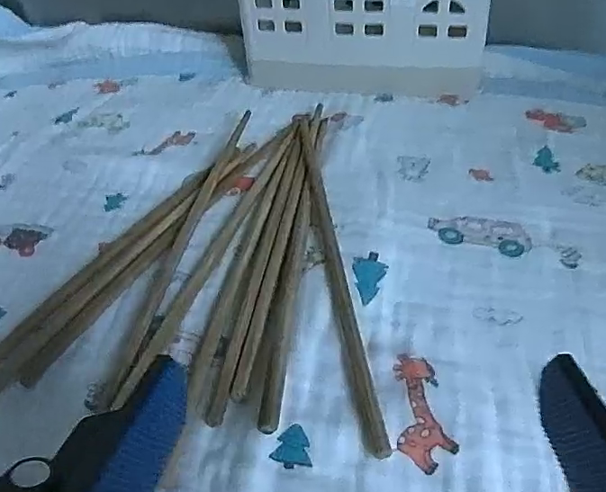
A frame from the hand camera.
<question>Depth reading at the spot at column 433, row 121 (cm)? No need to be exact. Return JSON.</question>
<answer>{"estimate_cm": 38}</answer>
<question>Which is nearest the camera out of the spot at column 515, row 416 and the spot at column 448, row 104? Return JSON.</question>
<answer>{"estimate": "spot at column 515, row 416"}</answer>
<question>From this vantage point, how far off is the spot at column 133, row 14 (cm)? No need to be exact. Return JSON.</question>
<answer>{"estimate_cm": 51}</answer>
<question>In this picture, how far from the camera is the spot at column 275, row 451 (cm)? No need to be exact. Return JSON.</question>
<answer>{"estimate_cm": 20}</answer>
